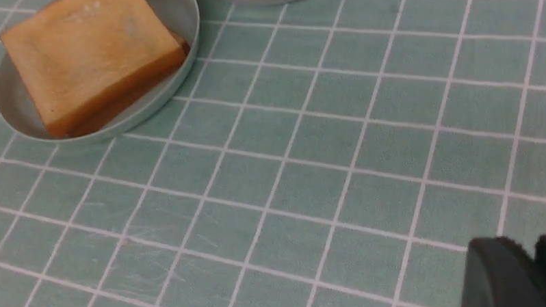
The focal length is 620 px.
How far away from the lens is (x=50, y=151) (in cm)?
50.6

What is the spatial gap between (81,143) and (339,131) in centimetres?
20.8

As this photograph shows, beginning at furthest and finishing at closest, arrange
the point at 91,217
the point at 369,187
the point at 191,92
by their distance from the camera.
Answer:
the point at 191,92
the point at 91,217
the point at 369,187

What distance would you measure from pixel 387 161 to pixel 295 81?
102 millimetres

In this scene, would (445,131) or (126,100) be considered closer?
(445,131)

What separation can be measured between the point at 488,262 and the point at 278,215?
12.33 inches

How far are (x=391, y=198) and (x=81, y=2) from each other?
11.81 inches

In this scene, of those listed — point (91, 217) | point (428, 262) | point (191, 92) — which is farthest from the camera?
point (191, 92)

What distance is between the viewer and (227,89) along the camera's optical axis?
483 millimetres

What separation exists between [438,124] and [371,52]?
0.08 m

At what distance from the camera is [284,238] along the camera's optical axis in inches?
15.72

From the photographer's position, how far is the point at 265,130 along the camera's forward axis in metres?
0.45

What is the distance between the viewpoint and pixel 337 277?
1.230ft

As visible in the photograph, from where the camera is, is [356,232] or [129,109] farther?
[129,109]

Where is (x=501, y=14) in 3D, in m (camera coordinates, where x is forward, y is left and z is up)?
(0.442, -0.163, 0.099)

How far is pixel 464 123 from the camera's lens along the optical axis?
0.41m

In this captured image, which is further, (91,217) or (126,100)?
(126,100)

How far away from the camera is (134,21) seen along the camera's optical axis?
493 mm

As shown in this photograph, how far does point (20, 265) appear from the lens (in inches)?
17.82

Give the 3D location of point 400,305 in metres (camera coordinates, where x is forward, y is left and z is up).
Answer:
(0.355, -0.072, -0.086)

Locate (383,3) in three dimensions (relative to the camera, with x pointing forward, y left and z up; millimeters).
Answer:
(482, -86, 118)

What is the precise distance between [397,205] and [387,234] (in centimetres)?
2.1

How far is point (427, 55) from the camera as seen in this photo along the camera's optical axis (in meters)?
0.44
